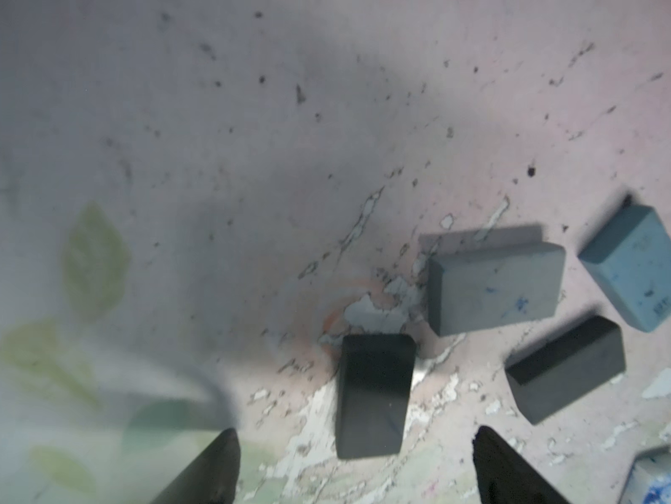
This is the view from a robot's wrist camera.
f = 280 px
Q1. Is it true or false that the grey eraser at <490, 289> lies on the side of the blue eraser at <631, 259> opposite the right?
A) false
B) true
A1. B

Q2. If a divider were set up midway between the grey eraser at <490, 289> and the blue eraser at <631, 259>, which compartment would the grey eraser at <490, 289> end up in, from the camera's view: left or right?
A) right
B) left
A2. B

